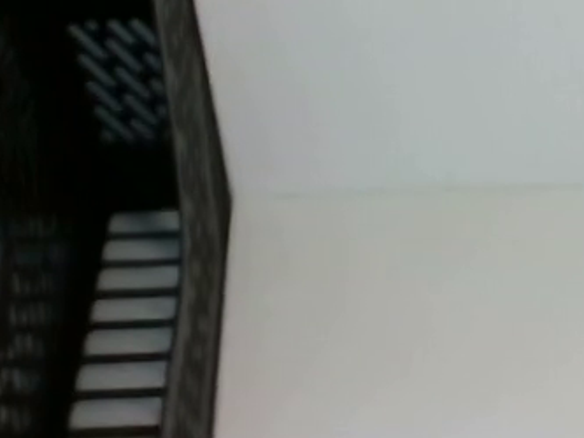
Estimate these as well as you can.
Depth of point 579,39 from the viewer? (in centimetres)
60.7 cm

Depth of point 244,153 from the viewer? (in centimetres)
66.7 cm

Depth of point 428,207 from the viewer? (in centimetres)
66.6 cm

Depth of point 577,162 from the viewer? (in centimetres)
66.5 cm

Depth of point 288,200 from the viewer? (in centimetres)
67.9 cm

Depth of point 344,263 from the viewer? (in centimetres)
63.5 cm

